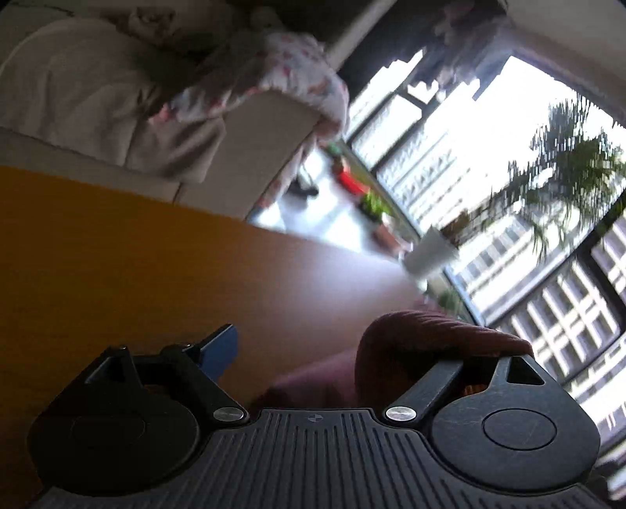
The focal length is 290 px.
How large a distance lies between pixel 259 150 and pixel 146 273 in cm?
62.2

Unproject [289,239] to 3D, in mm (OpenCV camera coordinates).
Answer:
(-23, -19, 283)

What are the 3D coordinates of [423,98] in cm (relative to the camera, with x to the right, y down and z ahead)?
(113.8, -165.6, 255.4)

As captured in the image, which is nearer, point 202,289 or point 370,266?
point 202,289

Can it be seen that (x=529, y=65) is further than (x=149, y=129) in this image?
Yes

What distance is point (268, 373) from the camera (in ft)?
0.531

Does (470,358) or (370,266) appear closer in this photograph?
(470,358)

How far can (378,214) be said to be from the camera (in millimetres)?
2431

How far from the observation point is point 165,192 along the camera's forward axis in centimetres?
67.5

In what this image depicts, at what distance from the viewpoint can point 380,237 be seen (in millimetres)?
2234

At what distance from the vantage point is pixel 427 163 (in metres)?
2.498

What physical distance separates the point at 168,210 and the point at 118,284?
81 millimetres

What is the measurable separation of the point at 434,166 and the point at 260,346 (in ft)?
8.804

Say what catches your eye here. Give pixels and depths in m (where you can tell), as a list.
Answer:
- dark red cloth (430,336)
- tabletop (156,255): 0.163 m

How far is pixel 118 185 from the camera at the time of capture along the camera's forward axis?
0.597 meters

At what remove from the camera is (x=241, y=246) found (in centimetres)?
22.7

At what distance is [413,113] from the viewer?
2675 mm

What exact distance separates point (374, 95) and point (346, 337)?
3.655m
